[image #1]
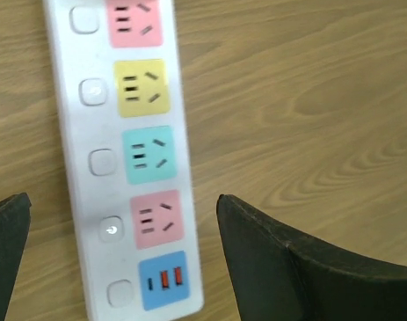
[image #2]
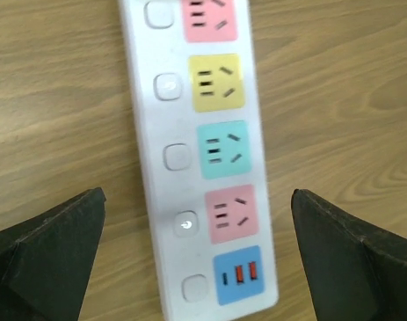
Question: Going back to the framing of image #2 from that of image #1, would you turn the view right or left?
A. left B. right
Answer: A. left

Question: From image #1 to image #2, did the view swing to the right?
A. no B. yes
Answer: A. no

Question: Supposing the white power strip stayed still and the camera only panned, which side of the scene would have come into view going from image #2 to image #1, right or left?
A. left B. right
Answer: B. right

